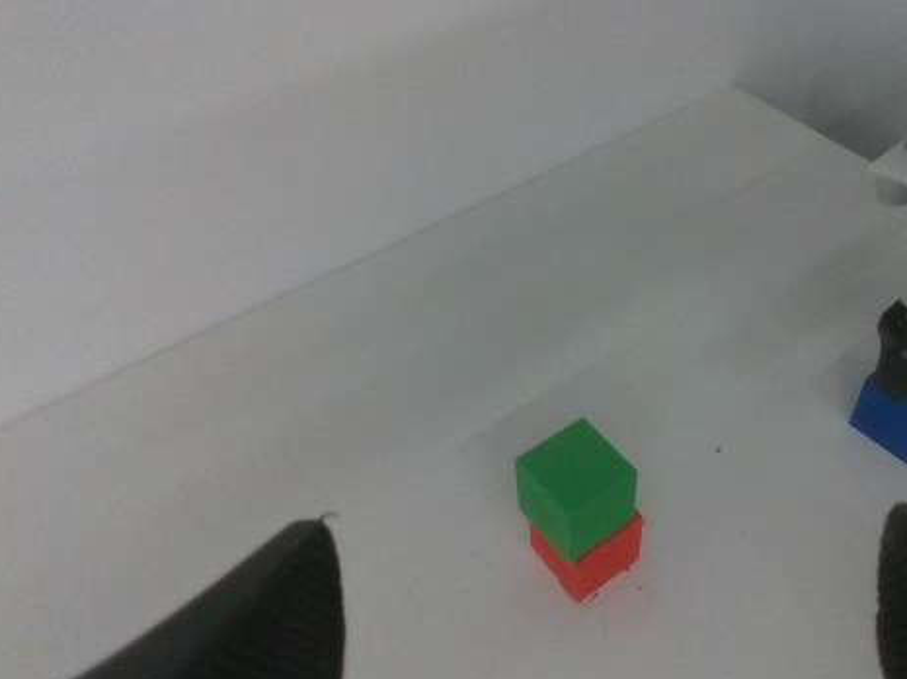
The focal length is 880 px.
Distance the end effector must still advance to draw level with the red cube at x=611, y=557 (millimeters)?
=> 359 mm
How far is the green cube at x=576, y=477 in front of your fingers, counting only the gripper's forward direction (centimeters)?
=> 33.3 cm
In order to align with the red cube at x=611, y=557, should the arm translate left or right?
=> Right
